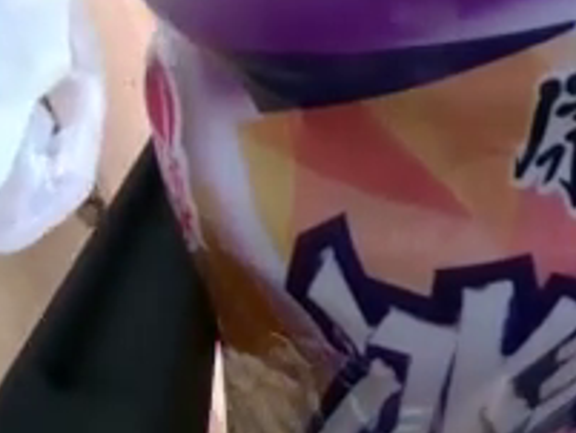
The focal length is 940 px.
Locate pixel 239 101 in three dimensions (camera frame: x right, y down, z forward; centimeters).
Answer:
(-0.4, -0.8, 7.1)

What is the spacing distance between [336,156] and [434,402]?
0.084 feet

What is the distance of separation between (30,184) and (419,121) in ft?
1.053

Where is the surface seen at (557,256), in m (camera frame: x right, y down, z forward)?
(0.021, 0.003, 0.073)

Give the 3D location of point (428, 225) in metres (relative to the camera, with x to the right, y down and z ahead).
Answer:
(0.010, 0.001, 0.071)

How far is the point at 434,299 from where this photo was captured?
75 mm

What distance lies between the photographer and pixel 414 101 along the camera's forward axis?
2.56 inches

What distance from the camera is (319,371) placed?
84 millimetres

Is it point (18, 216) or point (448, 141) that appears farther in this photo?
point (18, 216)

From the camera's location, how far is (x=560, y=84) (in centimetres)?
6.4

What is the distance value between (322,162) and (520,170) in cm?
1.4

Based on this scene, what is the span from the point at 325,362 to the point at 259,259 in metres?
0.011

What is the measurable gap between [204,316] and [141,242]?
0.011 metres

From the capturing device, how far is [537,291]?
7.4 cm

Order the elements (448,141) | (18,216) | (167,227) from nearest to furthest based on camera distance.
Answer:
1. (448,141)
2. (167,227)
3. (18,216)

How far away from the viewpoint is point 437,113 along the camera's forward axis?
6.5cm

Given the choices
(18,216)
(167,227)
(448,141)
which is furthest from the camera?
(18,216)

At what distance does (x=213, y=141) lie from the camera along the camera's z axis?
0.248 feet

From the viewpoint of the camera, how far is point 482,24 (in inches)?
2.39

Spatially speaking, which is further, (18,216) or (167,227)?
(18,216)

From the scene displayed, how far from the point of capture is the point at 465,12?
6.0 centimetres

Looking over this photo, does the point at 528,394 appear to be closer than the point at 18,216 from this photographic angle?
Yes

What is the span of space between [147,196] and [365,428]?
0.035m
